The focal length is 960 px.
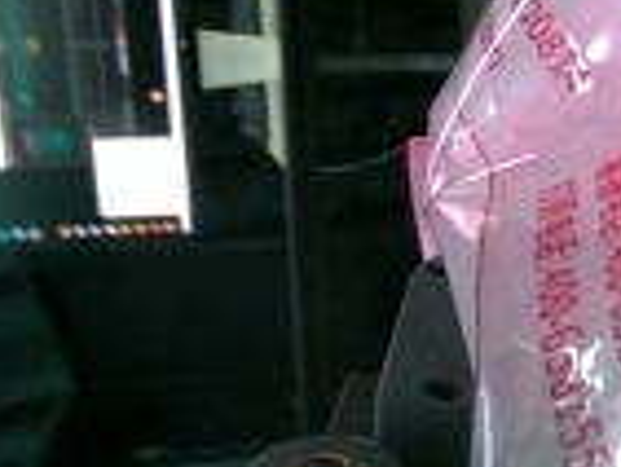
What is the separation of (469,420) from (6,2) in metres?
2.407

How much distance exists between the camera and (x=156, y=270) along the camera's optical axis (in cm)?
252.6

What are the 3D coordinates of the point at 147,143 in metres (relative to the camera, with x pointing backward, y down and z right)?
(-2.390, -0.203, -0.356)

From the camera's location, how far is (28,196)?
242.6cm

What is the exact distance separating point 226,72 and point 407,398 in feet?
5.861

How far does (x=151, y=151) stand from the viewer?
239.4 cm

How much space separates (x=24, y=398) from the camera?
10.469 ft

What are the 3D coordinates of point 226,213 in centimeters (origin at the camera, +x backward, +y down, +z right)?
(-242.7, -4.3, -18.6)

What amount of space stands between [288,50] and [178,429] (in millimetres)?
1420

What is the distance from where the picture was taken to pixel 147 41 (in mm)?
2360

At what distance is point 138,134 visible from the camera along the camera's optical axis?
2.392 meters

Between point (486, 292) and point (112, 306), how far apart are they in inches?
98.82

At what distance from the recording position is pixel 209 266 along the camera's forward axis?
99.07 inches

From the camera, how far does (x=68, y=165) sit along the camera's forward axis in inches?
94.85

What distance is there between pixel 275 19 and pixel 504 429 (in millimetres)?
1500

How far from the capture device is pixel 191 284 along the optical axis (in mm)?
2532

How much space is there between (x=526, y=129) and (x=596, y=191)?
0.050 feet

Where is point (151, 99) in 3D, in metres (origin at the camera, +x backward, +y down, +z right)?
(-2.377, -0.302, -0.343)
